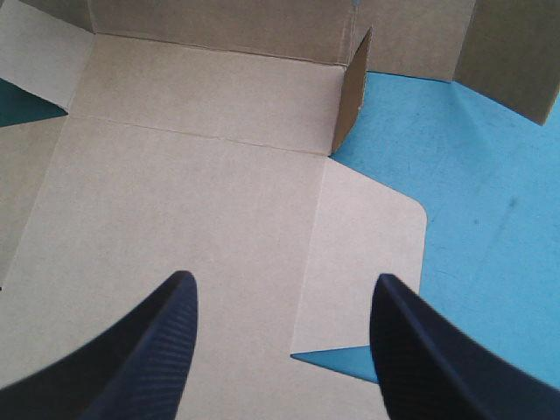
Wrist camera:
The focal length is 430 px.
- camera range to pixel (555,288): 37.1 cm.
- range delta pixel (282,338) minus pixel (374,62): -6.3 cm.
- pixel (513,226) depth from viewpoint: 38.7 cm.
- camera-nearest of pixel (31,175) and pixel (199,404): Pixel (199,404).
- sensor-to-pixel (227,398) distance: 36.5 cm.
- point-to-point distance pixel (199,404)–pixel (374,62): 35.6 cm.
